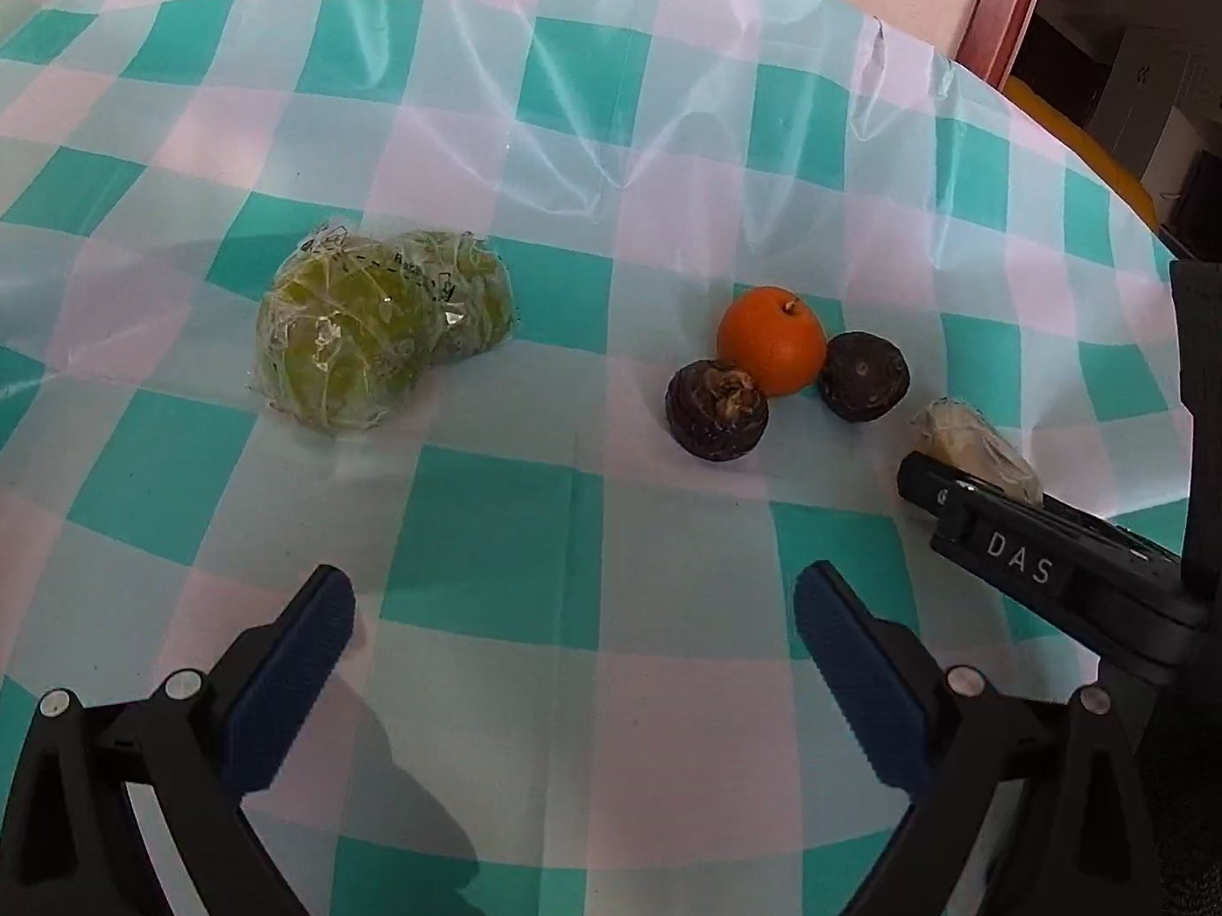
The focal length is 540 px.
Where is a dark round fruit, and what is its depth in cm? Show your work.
Position in the image: (716, 410)
Edge pixels: (716, 362), (716, 461)
Apparent span = 461 − 362 = 99 px
Physical span ≈ 3.4 cm
Depth = focal length × physical span / apparent span = 540 × 3.4 / 99 = 18.5 cm
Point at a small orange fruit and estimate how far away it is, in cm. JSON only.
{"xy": [770, 331], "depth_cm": 18.8}
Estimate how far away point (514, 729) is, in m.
0.11
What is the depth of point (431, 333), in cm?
15.4
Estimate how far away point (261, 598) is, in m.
0.12
